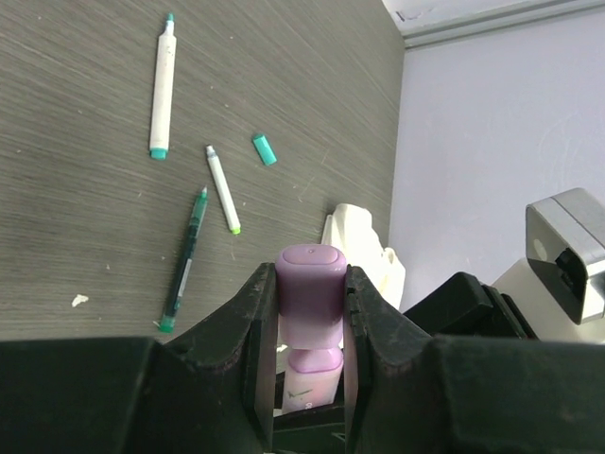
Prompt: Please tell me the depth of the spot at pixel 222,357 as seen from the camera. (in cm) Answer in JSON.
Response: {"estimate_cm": 7.1}

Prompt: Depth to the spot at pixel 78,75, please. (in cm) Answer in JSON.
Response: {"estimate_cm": 26.1}

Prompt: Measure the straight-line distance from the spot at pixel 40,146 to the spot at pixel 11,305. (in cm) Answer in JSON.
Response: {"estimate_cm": 9.3}

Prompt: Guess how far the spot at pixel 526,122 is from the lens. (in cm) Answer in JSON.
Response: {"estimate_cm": 65.1}

